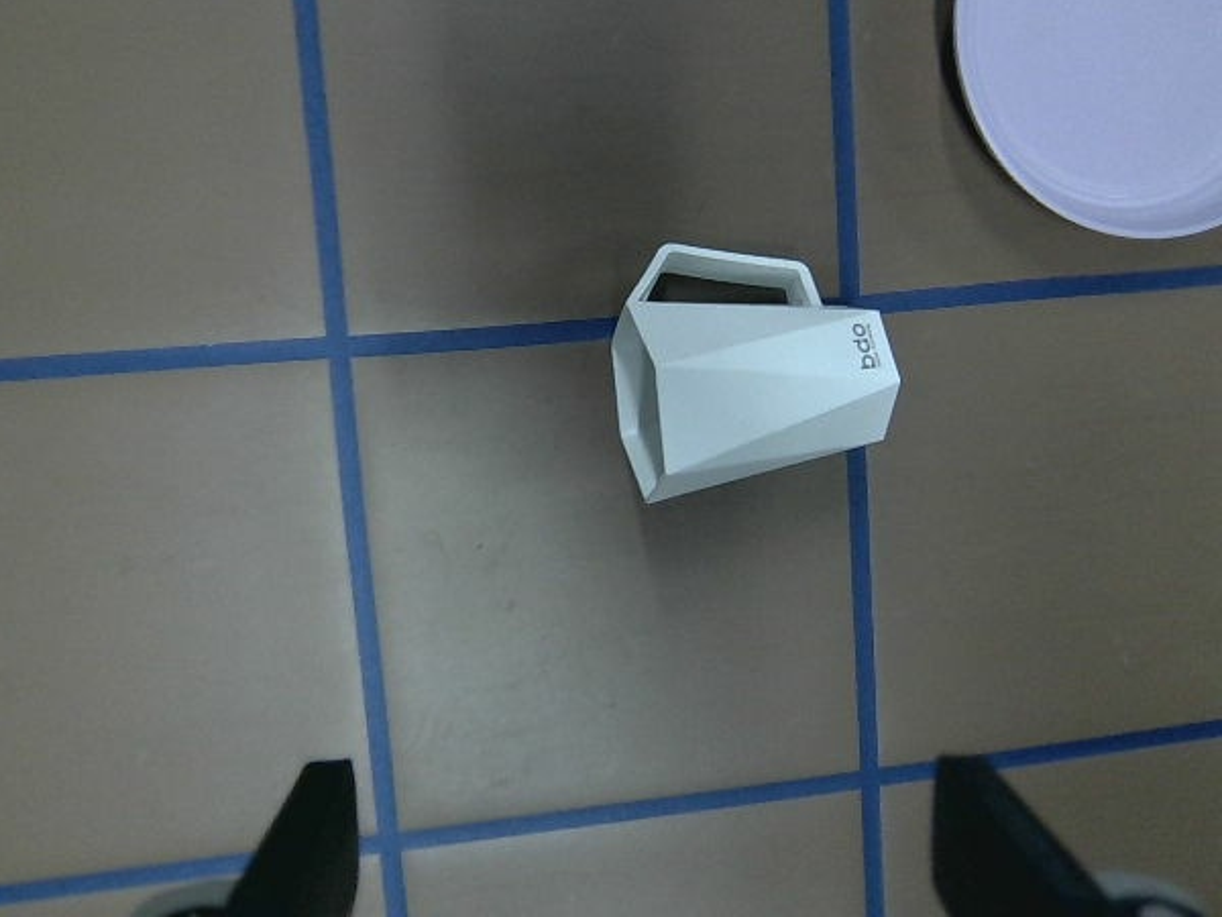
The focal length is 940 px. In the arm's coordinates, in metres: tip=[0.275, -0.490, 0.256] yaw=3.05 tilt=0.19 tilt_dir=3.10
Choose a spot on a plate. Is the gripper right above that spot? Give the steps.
Plate: pixel (1088, 39)
Where the gripper would land: (489, 504)
Gap right in the picture ~ 0.284 m
Gap up in the picture ~ 0.213 m
Picture right, in the arm's axes = (cos(yaw), sin(yaw)) = (cos(3.05), sin(3.05)) = (-0.996, 0.091)
Picture up, in the arm's axes = (-sin(yaw), cos(yaw)) = (-0.091, -0.996)
Move = gap right * picture right + gap up * picture up = 0.284 * (-0.996, 0.091) + 0.213 * (-0.091, -0.996) = (-0.302, -0.186) m
New position = tip + move = (0.275, -0.490) + (-0.302, -0.186) = (-0.027, -0.676) m
Distance to move = sqrt((-0.302)**2 + (-0.186)**2) = 0.355 m
Lined up (within 0.02 m)? 0.355 >= 0.02, so no
